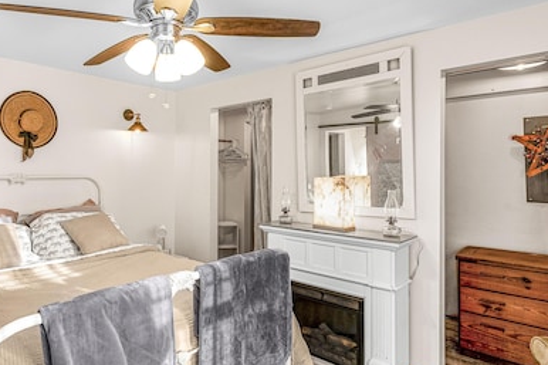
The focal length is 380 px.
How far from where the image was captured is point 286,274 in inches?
80.1

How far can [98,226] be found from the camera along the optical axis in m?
2.97

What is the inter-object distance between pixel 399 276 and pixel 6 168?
3.18 meters

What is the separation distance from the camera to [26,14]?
2.09 meters

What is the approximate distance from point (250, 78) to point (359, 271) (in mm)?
2020

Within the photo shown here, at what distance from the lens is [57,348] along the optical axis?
1.04 meters

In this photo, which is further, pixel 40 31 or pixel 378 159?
pixel 378 159

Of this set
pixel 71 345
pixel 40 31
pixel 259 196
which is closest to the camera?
pixel 71 345

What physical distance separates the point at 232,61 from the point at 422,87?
4.87 ft

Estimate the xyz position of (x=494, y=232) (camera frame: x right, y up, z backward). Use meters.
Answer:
(1.93, -0.44, -3.89)

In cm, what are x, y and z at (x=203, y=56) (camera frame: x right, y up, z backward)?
(-35, 62, -184)

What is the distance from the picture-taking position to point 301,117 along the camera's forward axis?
335cm

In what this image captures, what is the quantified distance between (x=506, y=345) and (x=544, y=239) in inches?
38.8

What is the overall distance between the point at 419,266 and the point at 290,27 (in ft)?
6.18

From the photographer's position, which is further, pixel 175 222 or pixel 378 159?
pixel 175 222

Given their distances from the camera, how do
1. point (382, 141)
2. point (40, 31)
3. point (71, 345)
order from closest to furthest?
1. point (71, 345)
2. point (40, 31)
3. point (382, 141)

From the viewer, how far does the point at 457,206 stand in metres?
4.06

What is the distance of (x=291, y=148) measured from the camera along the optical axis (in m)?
3.46

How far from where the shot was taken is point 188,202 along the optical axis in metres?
4.27

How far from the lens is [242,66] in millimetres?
3429

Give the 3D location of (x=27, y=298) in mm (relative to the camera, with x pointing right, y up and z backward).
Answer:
(-1281, -609, -1818)

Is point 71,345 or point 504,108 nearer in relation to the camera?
point 71,345

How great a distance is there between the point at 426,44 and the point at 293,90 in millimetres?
1064
